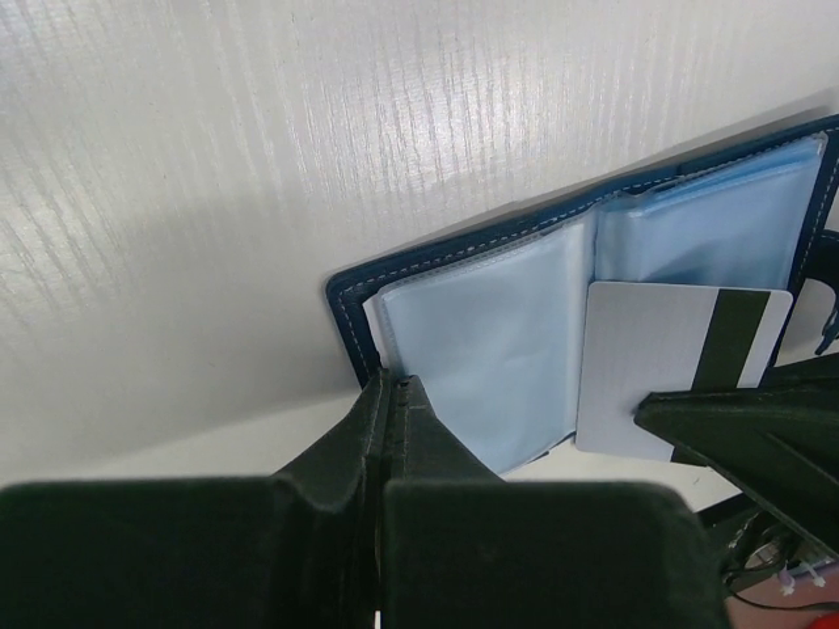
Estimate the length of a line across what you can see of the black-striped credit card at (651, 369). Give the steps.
Real span ~ 5.5 cm
Edge pixels: (582, 364), (759, 379)
Span in the image = sqrt((759 - 582)**2 + (379 - 364)**2) = 178 px
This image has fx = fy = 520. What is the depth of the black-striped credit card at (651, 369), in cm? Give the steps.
Distance from the camera = focal length * real span / span in the image = 520 * 5.5 / 178 = 16.1 cm
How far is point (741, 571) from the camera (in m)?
0.357
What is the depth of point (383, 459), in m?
0.086
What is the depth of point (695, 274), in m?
0.157
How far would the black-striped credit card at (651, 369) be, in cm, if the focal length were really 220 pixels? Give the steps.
Distance from the camera = focal length * real span / span in the image = 220 * 5.5 / 178 = 6.8 cm
